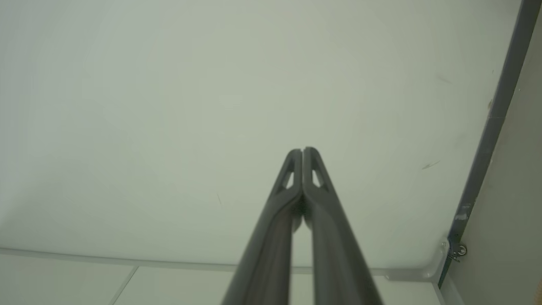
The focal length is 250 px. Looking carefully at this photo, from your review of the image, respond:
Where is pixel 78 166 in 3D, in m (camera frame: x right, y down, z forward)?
(-0.669, 0.051, 0.922)

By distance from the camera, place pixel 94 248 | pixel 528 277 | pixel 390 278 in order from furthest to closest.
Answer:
pixel 94 248, pixel 390 278, pixel 528 277

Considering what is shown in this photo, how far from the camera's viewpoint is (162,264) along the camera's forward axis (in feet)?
3.561

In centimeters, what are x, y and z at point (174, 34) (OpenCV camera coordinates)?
(-24.5, -30.2, 68.2)

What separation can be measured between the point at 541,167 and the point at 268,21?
0.760m

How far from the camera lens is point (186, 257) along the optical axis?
108.1 centimetres

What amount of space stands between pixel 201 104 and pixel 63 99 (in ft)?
1.382

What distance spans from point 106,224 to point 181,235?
305mm

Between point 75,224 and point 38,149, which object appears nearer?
point 38,149

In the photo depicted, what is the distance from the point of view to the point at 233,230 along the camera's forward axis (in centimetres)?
98.0

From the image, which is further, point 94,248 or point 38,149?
point 94,248

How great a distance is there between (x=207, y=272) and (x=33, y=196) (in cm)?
73.7

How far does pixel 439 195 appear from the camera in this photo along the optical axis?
2.686 feet

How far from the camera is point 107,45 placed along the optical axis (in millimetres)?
713

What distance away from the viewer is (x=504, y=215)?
661 mm

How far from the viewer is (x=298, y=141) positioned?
78.3cm

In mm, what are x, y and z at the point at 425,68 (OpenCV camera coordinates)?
(406, -222, 645)

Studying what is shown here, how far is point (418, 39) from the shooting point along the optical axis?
61.8 cm

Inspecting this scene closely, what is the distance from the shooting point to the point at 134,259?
3.739ft

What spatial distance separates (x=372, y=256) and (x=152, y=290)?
34.80 inches

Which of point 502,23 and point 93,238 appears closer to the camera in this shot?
point 502,23

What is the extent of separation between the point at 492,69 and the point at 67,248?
171.5 cm

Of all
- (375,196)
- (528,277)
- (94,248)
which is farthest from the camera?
(94,248)
